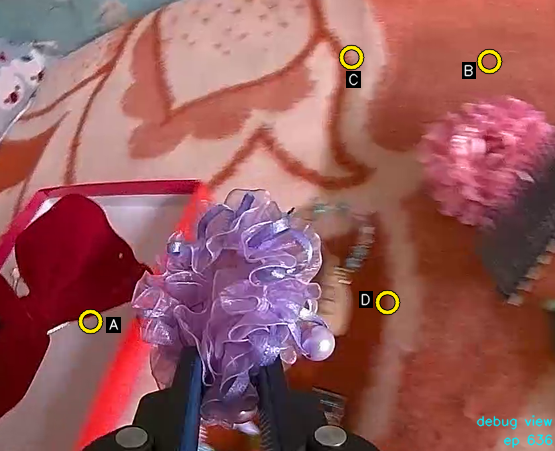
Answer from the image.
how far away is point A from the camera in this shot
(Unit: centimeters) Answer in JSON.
{"estimate_cm": 26.8}
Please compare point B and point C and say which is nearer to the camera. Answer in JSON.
{"estimate": "point B"}
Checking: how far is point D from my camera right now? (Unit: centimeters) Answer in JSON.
{"estimate_cm": 23.0}
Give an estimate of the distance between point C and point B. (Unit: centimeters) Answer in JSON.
{"estimate_cm": 13.2}
